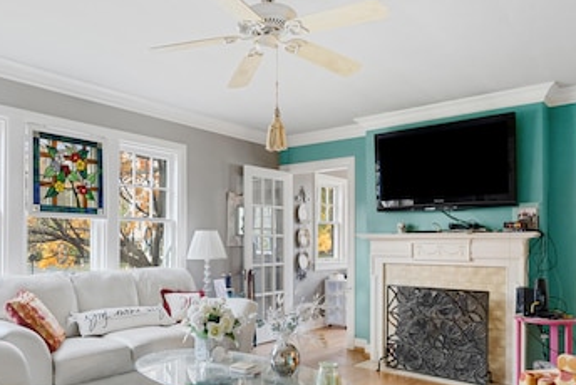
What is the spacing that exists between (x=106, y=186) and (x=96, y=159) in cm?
25

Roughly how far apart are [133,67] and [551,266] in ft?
12.7

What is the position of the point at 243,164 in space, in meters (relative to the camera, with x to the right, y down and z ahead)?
(-0.55, -0.31, 5.79)

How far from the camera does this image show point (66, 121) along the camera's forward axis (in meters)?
3.98

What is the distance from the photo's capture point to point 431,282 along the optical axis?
4737 millimetres

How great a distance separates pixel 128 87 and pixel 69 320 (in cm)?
204

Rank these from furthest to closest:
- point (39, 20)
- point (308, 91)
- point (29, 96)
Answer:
point (308, 91) → point (29, 96) → point (39, 20)

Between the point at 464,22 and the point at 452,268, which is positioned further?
the point at 452,268

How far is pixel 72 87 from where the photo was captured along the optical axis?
13.2 feet

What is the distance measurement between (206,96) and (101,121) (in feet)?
3.20

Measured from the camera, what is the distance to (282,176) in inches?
235

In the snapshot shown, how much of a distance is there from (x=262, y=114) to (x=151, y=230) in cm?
165

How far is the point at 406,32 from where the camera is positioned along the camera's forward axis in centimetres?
334

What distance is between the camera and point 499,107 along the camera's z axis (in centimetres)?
477

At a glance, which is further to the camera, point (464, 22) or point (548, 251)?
point (548, 251)

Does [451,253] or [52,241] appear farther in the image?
[451,253]

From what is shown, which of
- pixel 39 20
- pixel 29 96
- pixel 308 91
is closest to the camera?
pixel 39 20

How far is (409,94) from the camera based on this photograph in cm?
466

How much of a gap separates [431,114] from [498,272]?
5.26 ft

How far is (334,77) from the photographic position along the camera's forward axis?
13.6ft

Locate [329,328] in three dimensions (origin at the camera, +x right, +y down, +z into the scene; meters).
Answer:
(0.55, 1.96, 6.95)

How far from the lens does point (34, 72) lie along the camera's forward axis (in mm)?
3694

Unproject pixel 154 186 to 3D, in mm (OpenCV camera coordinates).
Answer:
(-1367, -55, 4862)
